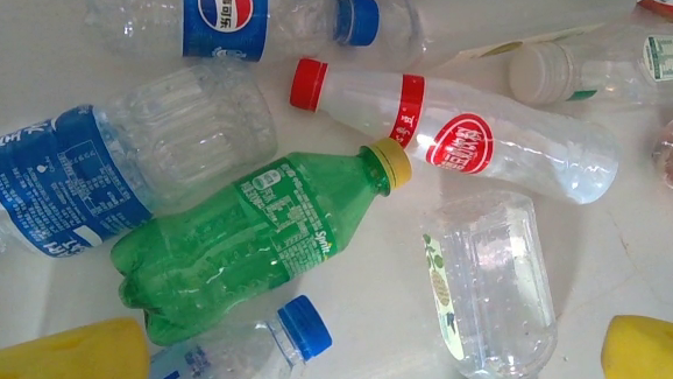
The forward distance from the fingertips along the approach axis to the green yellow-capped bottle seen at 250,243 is 0.111 meters.
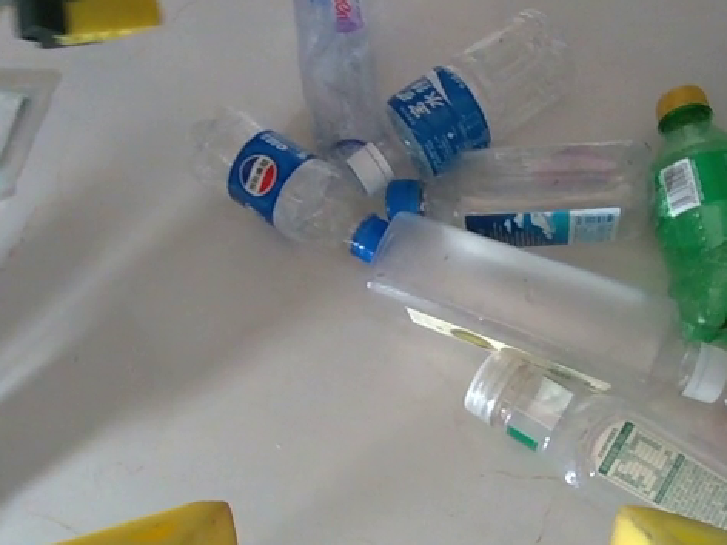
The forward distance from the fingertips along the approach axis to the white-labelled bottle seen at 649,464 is 0.158 meters.
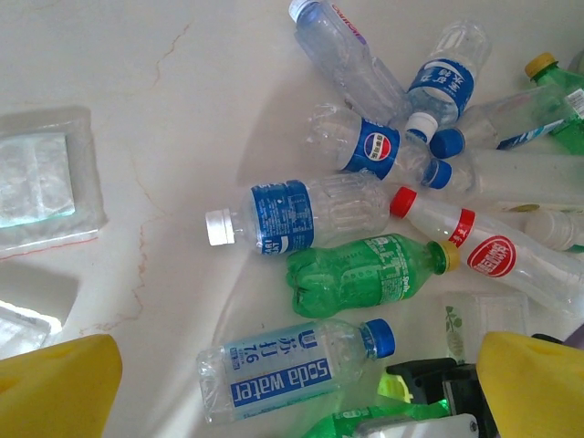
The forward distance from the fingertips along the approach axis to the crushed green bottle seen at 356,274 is 0.180 meters.
